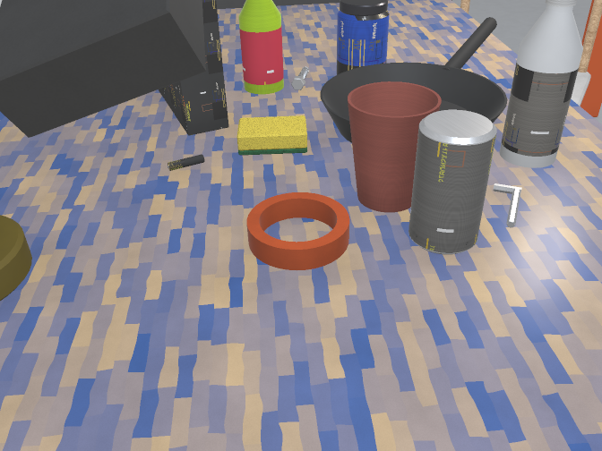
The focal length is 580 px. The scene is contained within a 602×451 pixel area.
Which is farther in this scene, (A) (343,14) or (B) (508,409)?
(A) (343,14)

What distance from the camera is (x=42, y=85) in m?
0.201

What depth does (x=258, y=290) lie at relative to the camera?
520 millimetres

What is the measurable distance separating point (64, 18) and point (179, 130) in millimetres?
605

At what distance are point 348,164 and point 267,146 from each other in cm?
10.3

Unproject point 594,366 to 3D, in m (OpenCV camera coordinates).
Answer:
(0.219, 0.105, 0.441)

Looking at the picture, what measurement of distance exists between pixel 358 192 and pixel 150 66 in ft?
1.463

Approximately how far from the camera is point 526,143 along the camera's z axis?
676mm

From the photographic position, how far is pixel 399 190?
0.600 metres

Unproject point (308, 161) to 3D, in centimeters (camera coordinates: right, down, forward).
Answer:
(0.9, -7.9, 71.7)

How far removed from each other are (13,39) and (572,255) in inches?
19.87

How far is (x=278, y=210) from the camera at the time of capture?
602mm

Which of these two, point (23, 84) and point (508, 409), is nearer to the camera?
point (23, 84)

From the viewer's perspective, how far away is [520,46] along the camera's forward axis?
0.642 meters

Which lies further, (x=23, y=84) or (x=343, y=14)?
(x=343, y=14)

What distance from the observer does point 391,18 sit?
122.6 cm

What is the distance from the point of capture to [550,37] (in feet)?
2.016
